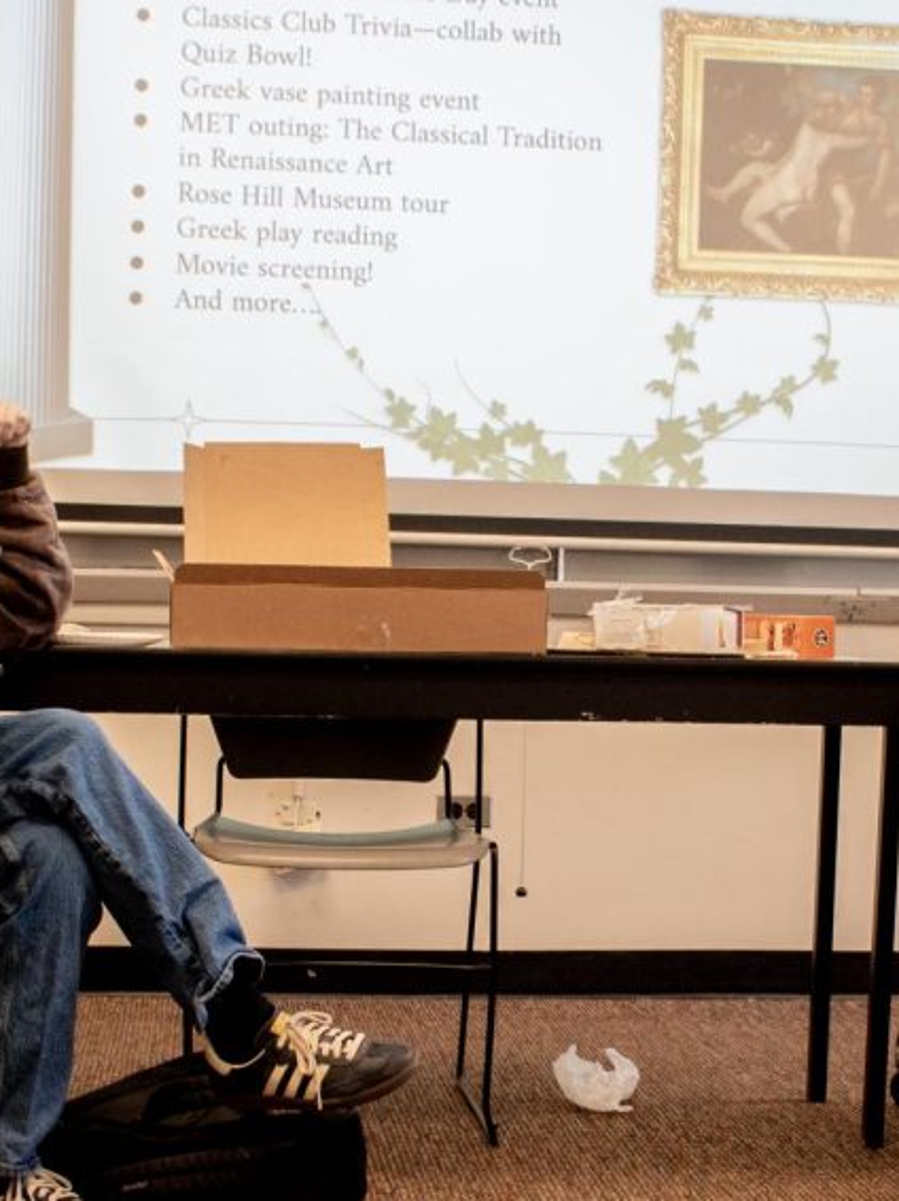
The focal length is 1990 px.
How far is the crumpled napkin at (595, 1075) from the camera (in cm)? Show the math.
Edges: (552, 1074), (640, 1074)
Physical size: about 13.7 cm
Size in pixels = 640 - 552 = 88 px
Distance from the camera = focal length * physical size / size in pixels = 1990 * 13.7 / 88 = 309.8 cm
